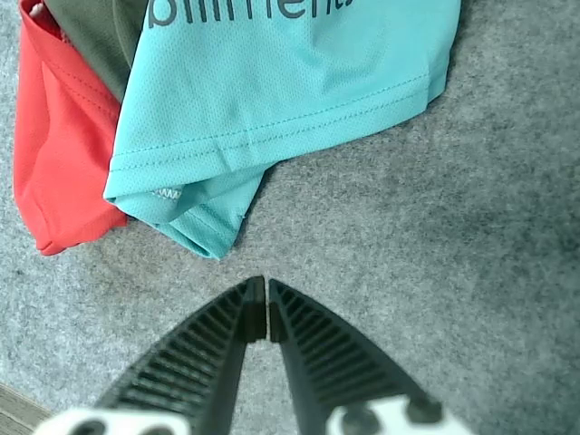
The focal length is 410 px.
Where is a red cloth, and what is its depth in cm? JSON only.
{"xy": [67, 112], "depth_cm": 19.4}
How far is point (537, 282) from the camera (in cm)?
19.2
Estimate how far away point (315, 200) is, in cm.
21.8
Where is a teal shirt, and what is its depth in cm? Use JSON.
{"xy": [242, 86], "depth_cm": 16.7}
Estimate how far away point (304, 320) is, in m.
0.112
